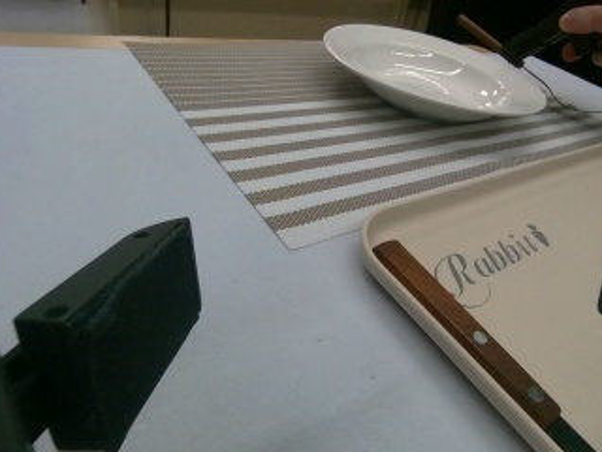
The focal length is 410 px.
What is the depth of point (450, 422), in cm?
14.6
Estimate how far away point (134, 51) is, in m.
0.346
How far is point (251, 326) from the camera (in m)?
0.160
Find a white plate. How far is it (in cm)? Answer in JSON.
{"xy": [444, 81], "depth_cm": 44.1}
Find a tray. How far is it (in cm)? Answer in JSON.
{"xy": [506, 234], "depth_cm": 24.5}
